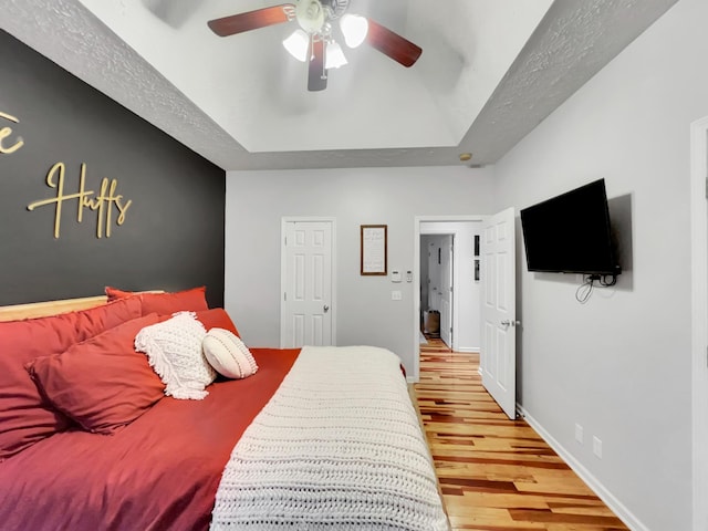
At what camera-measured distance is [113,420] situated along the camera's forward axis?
1.17 meters

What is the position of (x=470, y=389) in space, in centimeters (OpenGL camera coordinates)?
(129, -138, -324)

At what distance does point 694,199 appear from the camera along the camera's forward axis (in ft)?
4.12

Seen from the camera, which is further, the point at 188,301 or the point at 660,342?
the point at 188,301

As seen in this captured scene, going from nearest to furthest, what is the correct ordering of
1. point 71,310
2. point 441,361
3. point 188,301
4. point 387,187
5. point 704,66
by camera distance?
point 704,66 → point 71,310 → point 188,301 → point 387,187 → point 441,361

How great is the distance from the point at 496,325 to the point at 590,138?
179cm

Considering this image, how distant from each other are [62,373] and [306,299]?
247cm

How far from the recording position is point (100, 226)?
1.98 metres

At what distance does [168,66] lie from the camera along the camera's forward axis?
181 cm

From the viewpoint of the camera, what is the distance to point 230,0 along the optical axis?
1.87 m

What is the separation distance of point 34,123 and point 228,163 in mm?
1743

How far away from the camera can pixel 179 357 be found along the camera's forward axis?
1510mm

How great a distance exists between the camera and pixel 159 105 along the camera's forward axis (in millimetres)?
2137

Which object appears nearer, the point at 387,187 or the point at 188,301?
the point at 188,301

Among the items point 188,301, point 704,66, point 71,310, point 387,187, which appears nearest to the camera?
point 704,66

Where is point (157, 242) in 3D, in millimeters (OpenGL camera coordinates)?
(-1655, 191, -2467)

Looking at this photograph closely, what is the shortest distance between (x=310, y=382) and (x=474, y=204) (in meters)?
2.77

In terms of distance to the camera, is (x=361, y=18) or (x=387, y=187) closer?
(x=361, y=18)

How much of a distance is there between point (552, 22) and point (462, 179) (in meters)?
2.02

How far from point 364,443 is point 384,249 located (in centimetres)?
256

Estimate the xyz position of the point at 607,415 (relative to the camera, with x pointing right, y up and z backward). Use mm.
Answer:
(1511, -892, -1742)

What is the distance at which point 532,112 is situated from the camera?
224 centimetres

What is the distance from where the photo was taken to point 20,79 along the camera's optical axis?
1.56m
